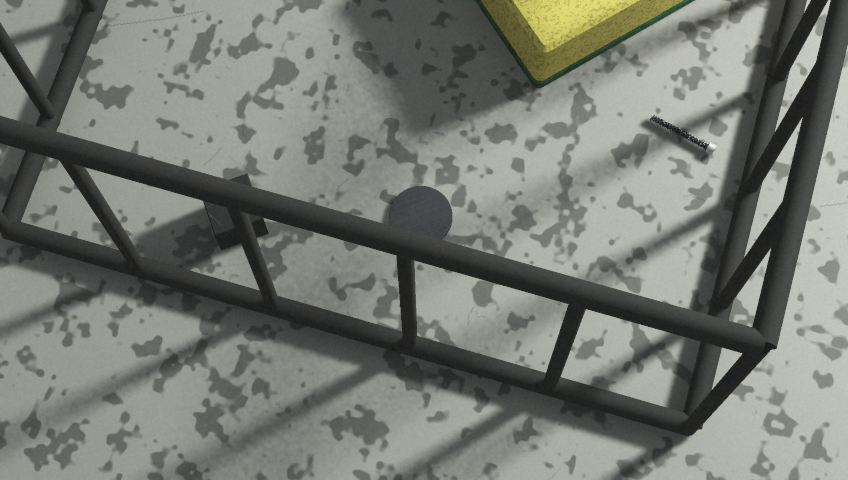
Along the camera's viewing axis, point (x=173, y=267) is 56.5 centimetres out.
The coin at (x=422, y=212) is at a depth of 57.7 centimetres.
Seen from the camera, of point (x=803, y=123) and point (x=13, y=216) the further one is point (x=13, y=216).
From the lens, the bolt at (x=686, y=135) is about 58.4 centimetres away.
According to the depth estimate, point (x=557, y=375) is 52.6 centimetres from the camera.
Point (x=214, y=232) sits 55.7 centimetres from the camera.
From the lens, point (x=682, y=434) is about 54.8 centimetres away.
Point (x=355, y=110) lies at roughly 59.2 centimetres from the camera.
